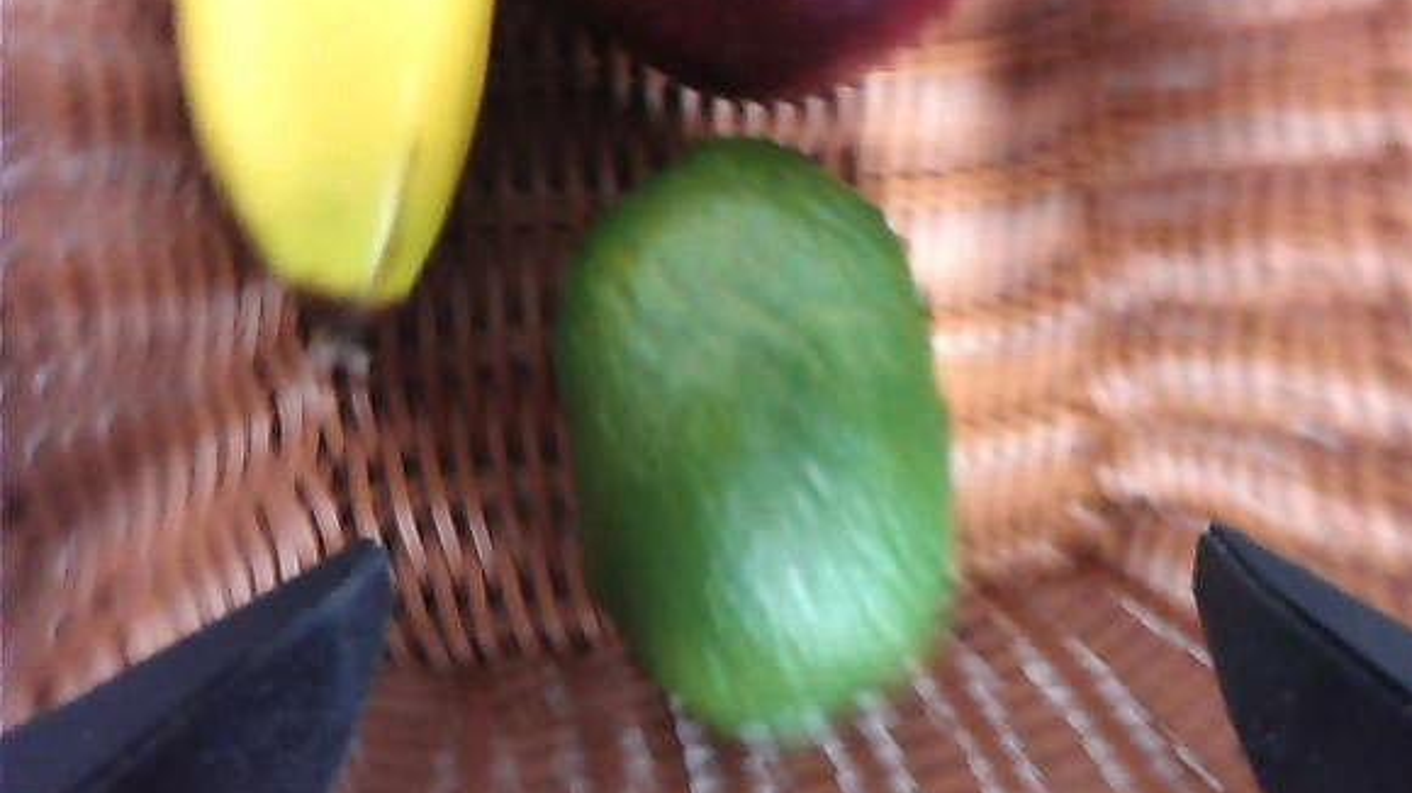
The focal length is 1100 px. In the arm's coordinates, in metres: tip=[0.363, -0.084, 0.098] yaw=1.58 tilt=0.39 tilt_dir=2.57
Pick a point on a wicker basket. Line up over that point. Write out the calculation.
Wicker basket: pixel (1181, 164)
Spot straight below the gripper: (785, 538)
Gap right in the picture ≈ 0.073 m
Gap up in the picture ≈ 0.049 m
Picture right, in the arm's axes = (cos(yaw), sin(yaw)) = (cos(1.58), sin(1.58)) = (-0.009, 1.000)
Picture up, in the arm's axes = (-sin(yaw), cos(yaw)) = (-1.000, -0.009)
Move = gap right · picture right + gap up · picture up = 0.073 · (-0.009, 1.000) + 0.049 · (-1.000, -0.009) = (-0.050, 0.073) m
New position = tip + move = (0.363, -0.084) + (-0.050, 0.073) = (0.313, -0.011) m
Distance to move = √((-0.050)² + 0.073²) = 0.088 m
Lined up already (within 0.02 m)? 0.088 ≥ 0.02, so no
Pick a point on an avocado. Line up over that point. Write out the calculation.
Avocado: pixel (743, 344)
Spot straight below the gripper: (785, 538)
Gap right in the picture ≈ -0.005 m
Gap up in the picture ≈ 0.023 m
Picture right, in the arm's axes = (cos(yaw), sin(yaw)) = (cos(1.58), sin(1.58)) = (-0.009, 1.000)
Picture up, in the arm's axes = (-sin(yaw), cos(yaw)) = (-1.000, -0.009)
Move = gap right · picture right + gap up · picture up = -0.005 · (-0.009, 1.000) + 0.023 · (-1.000, -0.009) = (-0.023, -0.005) m
New position = tip + move = (0.363, -0.084) + (-0.023, -0.005) = (0.340, -0.089) m
Distance to move = √((-0.023)² + (-0.005)²) = 0.024 m
Lined up already (within 0.02 m)? 0.024 ≥ 0.02, so no
